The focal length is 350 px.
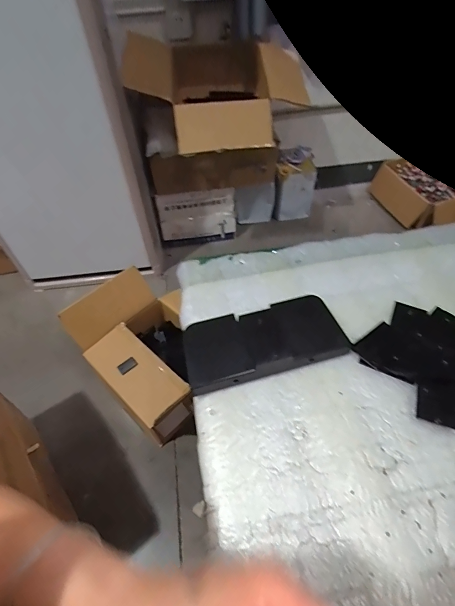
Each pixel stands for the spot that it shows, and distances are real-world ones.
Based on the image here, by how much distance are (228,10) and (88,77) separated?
21.28 inches

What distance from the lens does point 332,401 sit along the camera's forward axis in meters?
0.336

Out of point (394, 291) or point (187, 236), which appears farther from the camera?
point (187, 236)

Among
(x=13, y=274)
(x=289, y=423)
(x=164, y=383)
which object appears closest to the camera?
(x=289, y=423)

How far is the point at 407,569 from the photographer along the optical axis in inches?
9.98

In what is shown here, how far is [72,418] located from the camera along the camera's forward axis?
119.4cm

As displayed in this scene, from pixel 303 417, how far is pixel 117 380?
2.789 feet

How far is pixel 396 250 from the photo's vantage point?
463 mm

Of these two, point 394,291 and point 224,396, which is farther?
point 394,291

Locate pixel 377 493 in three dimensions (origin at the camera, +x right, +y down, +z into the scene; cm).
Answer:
(12.3, 15.7, 28.6)

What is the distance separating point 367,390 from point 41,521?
0.285 meters

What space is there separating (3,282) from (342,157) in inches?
69.35

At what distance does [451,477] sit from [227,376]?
206 mm

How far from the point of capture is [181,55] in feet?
3.786

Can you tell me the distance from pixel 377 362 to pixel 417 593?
7.12 inches

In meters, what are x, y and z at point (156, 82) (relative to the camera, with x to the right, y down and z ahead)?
(-0.217, -0.673, 1.065)

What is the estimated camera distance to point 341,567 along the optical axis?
25.8cm

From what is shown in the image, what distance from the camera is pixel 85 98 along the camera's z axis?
1339 millimetres

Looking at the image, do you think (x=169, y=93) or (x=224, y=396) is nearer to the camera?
(x=224, y=396)

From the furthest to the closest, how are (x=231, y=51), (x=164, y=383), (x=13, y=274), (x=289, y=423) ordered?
(x=13, y=274) → (x=231, y=51) → (x=164, y=383) → (x=289, y=423)

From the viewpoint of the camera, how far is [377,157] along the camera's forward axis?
1.666 meters

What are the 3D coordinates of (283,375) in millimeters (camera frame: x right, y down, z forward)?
(56, 73, 352)

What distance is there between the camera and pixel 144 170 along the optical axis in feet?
4.342
